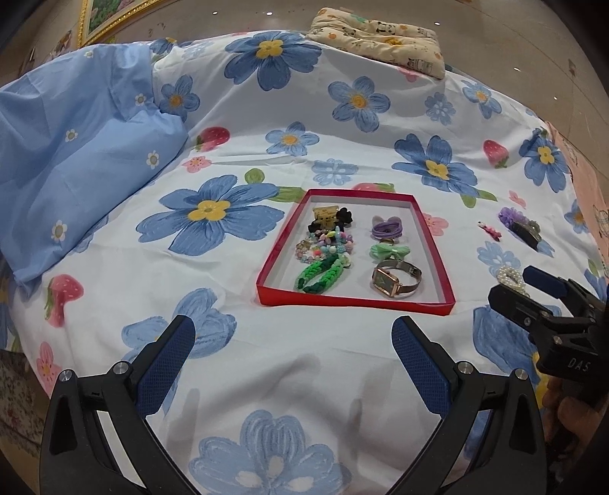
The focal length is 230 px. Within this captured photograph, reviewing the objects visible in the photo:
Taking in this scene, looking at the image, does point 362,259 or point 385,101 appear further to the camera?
point 385,101

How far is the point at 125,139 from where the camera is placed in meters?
0.451

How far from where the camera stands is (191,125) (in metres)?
0.630

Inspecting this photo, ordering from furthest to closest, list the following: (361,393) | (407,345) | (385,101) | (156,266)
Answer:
(385,101) → (156,266) → (361,393) → (407,345)

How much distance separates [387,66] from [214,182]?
0.588 meters

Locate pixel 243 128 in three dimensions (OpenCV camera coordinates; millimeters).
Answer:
(-148, -359, 619)

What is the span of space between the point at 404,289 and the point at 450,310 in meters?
0.061

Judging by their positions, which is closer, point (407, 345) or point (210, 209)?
point (407, 345)

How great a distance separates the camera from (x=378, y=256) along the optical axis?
0.980ft

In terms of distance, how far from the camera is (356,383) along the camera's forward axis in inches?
5.56

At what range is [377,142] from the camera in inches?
23.28

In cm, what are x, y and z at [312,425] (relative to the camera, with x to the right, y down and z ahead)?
(1.3, 11.7, 12.5)

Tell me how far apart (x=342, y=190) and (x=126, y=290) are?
41.0cm

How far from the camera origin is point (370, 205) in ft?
1.453

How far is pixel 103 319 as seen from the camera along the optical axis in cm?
20.3

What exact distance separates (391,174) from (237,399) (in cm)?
54.7

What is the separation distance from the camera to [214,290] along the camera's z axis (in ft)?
0.722
